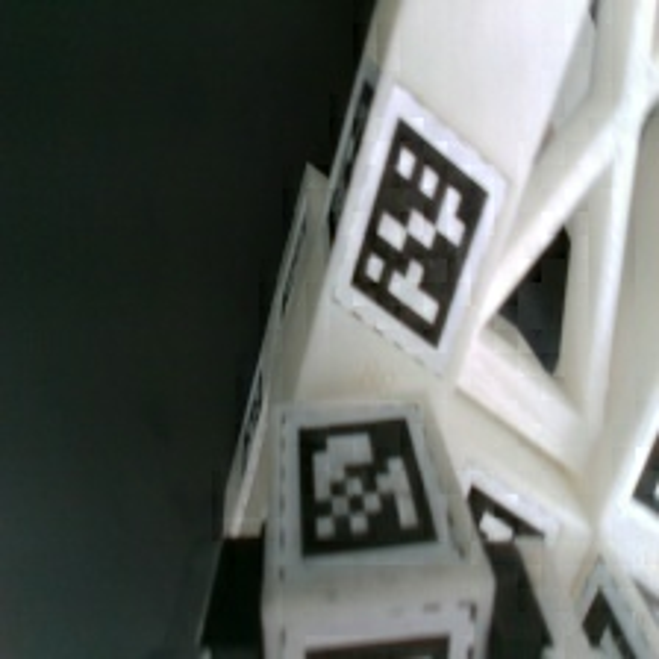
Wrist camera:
Query: Give me the range from the camera to point column 428, row 428.
A. 7.8 cm
B. 1.9 cm
C. 3.8 cm
Result: A. 7.8 cm
Query: hey which is further back, point column 395, row 145 or point column 333, row 581
A. point column 333, row 581
B. point column 395, row 145
Result: B. point column 395, row 145
Query: Camera distance of point column 295, row 325?
A. 10.6 cm
B. 22.8 cm
Result: A. 10.6 cm
Query: Compute the depth of point column 136, row 380 in camera coordinates.
A. 79.7 cm
B. 19.6 cm
C. 9.7 cm
D. 39.5 cm
Result: B. 19.6 cm
Query: For this image, determine the depth of point column 151, row 604.
A. 31.4 cm
B. 15.3 cm
C. 21.9 cm
D. 45.0 cm
Result: C. 21.9 cm
Query: How far apart are point column 295, row 325 and point column 395, row 145 in real space, point to point?
A. 3.5 cm
B. 2.2 cm
Result: A. 3.5 cm
Query: how far is point column 333, row 581 from point column 428, row 428 in real life
A. 4.6 cm
B. 2.6 cm
Result: B. 2.6 cm
